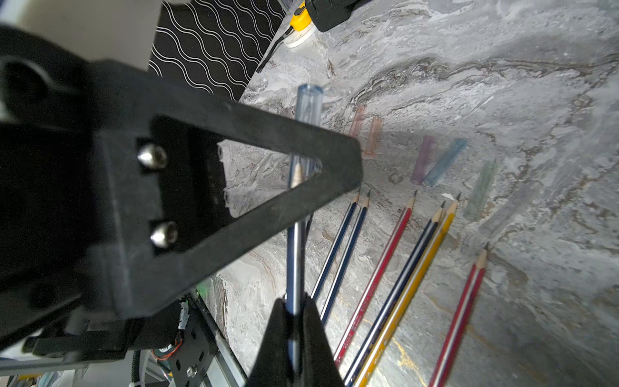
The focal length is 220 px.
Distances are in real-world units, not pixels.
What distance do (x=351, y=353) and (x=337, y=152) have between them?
0.601 feet

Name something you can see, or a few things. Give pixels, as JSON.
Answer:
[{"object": "dark blue striped pencil", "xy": [295, 254]}]

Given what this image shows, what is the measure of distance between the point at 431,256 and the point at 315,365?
0.156 m

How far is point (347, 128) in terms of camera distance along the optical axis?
11.63 inches

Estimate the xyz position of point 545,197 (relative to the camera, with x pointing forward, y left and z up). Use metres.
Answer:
(0.152, -0.172, -0.006)

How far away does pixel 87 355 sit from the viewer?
0.221 metres

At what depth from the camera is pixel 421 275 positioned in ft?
0.577

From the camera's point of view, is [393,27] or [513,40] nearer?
[513,40]

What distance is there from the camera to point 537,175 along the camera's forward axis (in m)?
0.159

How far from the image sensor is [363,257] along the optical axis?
212 mm

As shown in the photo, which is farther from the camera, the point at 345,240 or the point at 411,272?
the point at 345,240

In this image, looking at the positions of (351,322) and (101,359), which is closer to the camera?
(351,322)

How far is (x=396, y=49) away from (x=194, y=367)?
474mm

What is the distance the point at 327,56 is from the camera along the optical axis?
404 millimetres

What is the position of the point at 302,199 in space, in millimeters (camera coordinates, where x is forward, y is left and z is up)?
(68, -1, -3)

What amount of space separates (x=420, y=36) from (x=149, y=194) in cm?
35.5

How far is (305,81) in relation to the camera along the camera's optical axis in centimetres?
41.3

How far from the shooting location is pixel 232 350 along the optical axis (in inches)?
10.43
